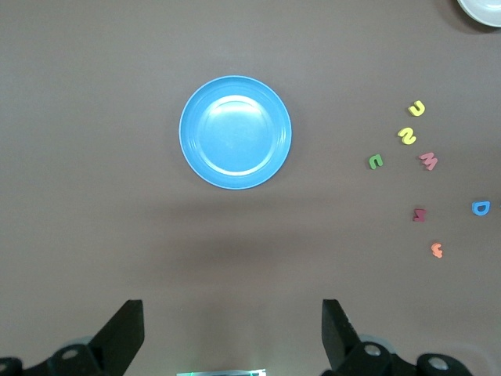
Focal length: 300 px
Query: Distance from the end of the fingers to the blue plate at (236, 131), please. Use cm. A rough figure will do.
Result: 42 cm
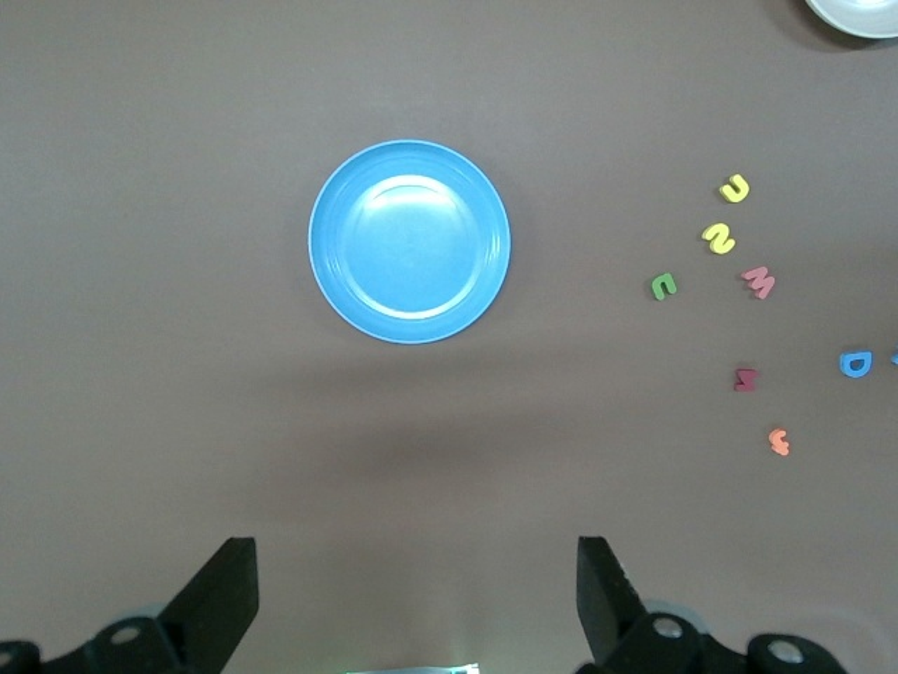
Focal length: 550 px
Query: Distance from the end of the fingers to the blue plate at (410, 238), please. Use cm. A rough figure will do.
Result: 42 cm
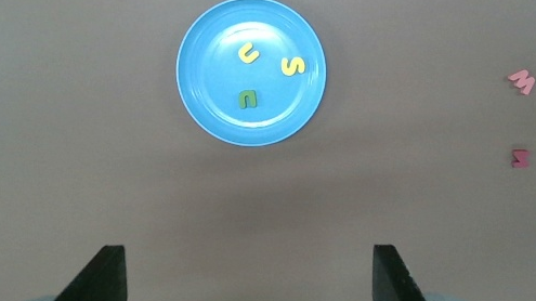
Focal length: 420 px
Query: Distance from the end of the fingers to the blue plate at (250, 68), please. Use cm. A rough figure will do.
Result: 42 cm
